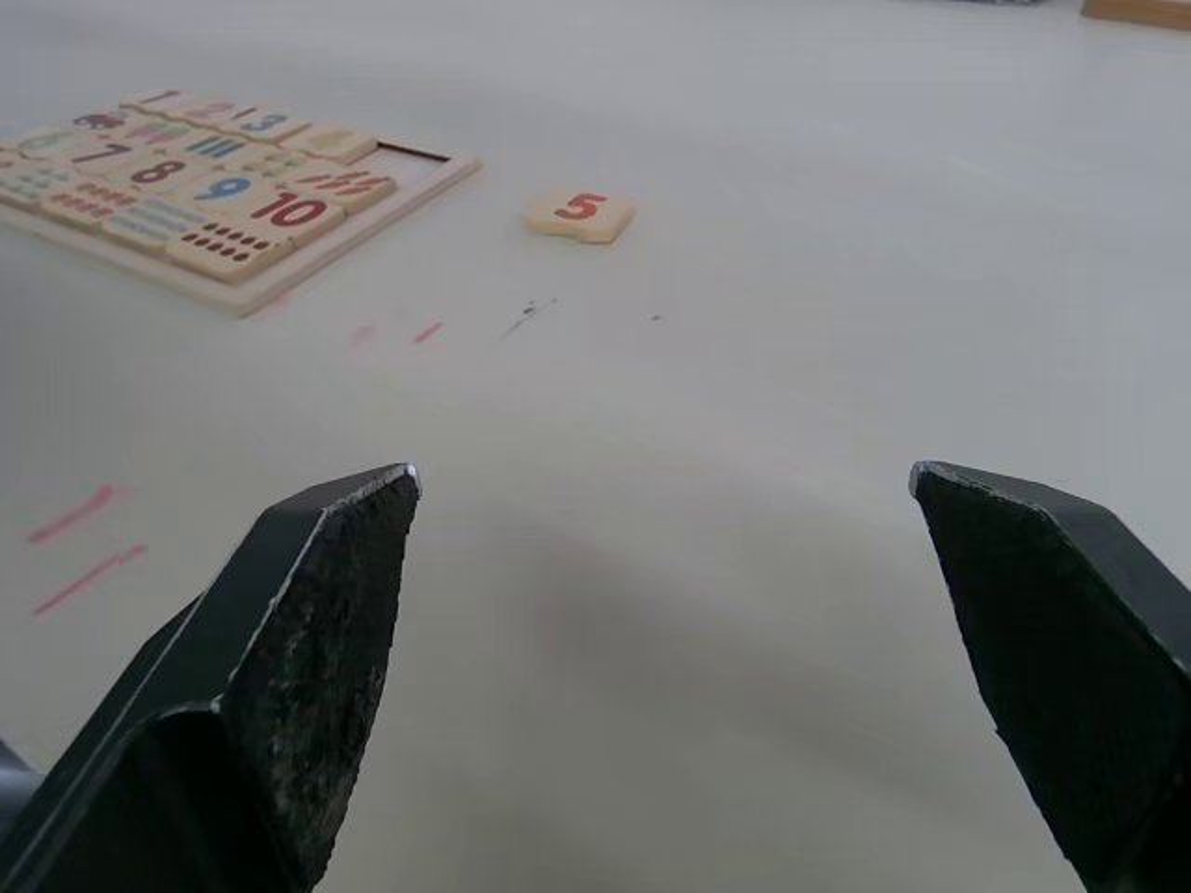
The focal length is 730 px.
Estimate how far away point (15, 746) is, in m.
0.122
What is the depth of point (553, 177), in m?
0.286
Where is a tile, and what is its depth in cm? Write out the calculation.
Location: (229, 252)
Edges: (166, 252), (291, 252)
Span in the image = 291 - 166 = 125 px
Actual span ≈ 4.2 cm
Depth = focal length × actual span / span in the image = 730 × 4.2 / 125 = 24.5 cm
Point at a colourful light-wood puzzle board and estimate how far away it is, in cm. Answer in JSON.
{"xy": [220, 199], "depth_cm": 27.0}
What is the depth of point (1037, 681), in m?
0.074
